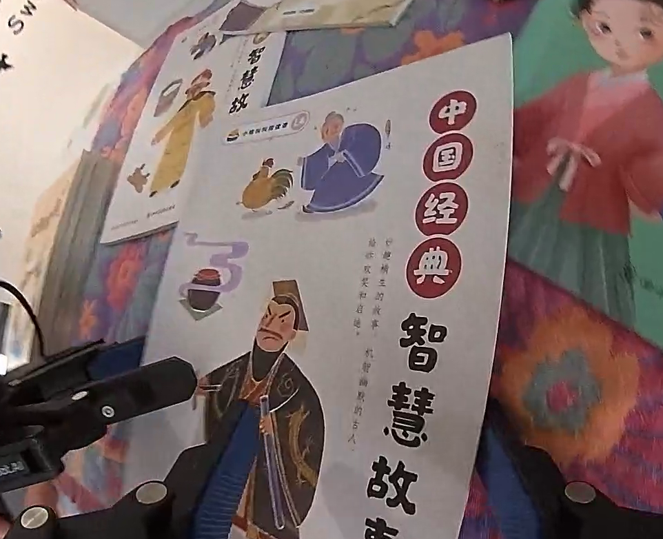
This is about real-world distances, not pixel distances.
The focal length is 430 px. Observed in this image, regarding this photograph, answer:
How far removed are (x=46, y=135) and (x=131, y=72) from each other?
50.53 inches

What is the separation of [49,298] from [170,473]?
303 mm

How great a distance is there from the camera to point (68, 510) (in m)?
0.252

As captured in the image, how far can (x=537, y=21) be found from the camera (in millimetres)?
125

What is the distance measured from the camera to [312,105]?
19.3 cm

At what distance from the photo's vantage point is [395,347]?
0.126 m

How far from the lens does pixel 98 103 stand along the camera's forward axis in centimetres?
61.9

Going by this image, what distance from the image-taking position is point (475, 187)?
0.126 metres

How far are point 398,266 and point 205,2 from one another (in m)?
0.466

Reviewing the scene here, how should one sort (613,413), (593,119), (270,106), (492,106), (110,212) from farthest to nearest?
(110,212)
(270,106)
(492,106)
(593,119)
(613,413)

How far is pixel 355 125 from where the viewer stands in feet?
0.552

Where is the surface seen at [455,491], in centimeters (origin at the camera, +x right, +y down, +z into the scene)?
(3.3, 6.0, 10.1)

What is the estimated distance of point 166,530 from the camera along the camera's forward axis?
6.8 cm

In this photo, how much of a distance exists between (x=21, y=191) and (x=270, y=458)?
170.7 cm

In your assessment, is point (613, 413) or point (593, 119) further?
point (593, 119)

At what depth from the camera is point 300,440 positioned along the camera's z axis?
0.137m

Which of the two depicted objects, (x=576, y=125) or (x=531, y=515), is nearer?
(x=531, y=515)

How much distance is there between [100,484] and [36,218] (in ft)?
1.115

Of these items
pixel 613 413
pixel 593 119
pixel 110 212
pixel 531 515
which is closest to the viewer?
pixel 531 515

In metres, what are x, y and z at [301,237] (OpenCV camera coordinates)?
(-0.012, -0.013, 0.166)

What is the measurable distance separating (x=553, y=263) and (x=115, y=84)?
70.5 cm

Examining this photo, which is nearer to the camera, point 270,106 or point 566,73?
point 566,73

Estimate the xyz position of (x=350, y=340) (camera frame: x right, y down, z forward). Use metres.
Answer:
(0.006, 0.023, 0.137)
